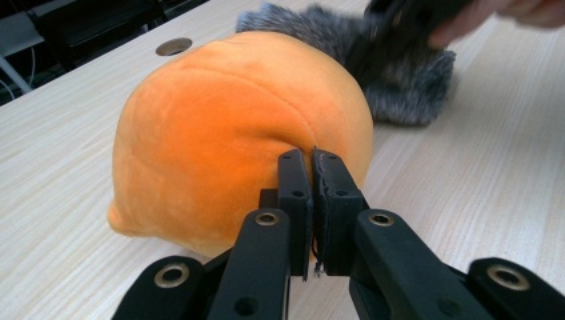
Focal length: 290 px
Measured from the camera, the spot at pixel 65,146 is 26.8 cm away.
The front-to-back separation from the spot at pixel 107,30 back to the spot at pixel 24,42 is 41.6 cm.
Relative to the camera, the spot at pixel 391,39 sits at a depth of 16.4 cm.
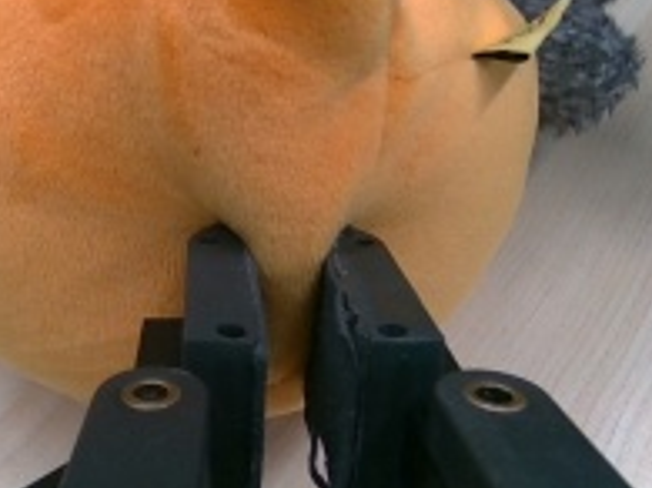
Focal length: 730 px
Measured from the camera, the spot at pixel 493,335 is 19.9 cm away.
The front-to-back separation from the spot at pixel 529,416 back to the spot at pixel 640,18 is 24.0 cm.
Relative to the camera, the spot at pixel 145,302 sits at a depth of 10.7 cm.
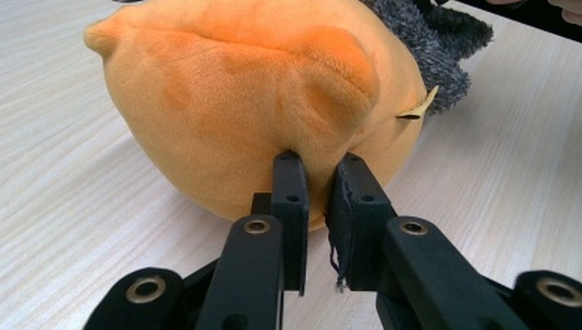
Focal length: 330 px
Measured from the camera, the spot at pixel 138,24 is 10.3 cm away.
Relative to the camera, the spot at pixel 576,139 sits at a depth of 23.8 cm.
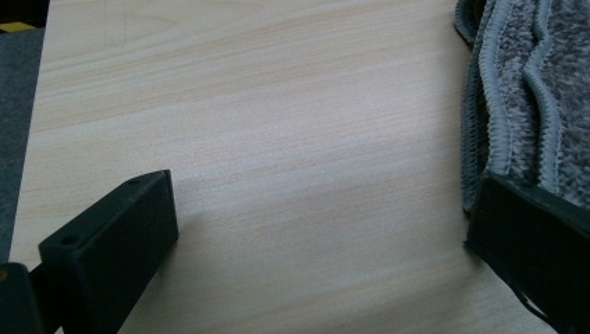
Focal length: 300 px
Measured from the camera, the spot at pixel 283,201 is 10.3 cm away.
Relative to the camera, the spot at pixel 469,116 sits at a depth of 11.1 cm.
